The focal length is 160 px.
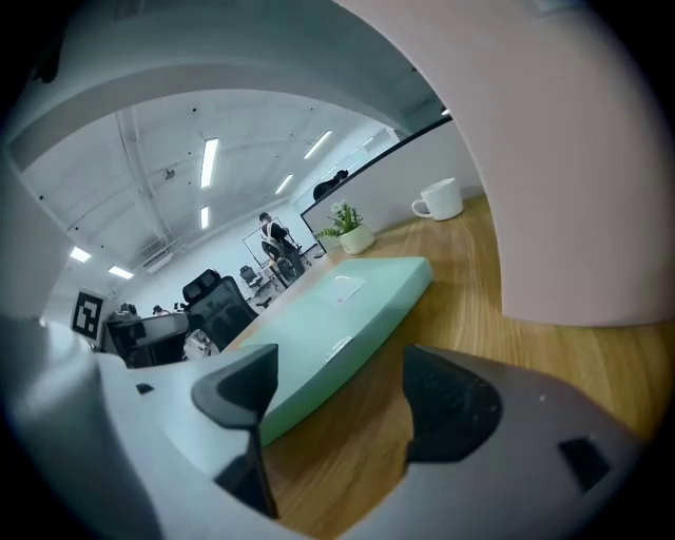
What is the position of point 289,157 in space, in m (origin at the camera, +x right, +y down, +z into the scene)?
(-1.488, -3.425, 4.304)

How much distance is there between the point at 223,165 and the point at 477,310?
4.604 metres

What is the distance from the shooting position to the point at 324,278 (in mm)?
353

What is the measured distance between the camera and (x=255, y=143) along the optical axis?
2942 mm

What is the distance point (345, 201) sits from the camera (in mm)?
521

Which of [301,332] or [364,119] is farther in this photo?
[364,119]

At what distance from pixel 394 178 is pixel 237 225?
6.081 meters

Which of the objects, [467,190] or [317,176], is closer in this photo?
[467,190]

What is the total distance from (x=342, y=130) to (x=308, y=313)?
547.8 centimetres

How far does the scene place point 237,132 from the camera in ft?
7.442

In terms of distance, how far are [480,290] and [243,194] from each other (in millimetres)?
6255

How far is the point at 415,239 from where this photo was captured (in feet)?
1.218

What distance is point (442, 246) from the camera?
277 mm

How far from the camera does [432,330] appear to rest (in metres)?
0.151

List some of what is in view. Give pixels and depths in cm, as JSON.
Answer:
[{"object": "green folder", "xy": [339, 311], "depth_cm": 20.7}]

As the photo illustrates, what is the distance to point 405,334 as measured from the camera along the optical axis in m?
0.168

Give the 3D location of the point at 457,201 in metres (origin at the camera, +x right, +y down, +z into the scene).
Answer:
(0.302, -0.163, 0.327)

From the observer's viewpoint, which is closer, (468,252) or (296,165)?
(468,252)
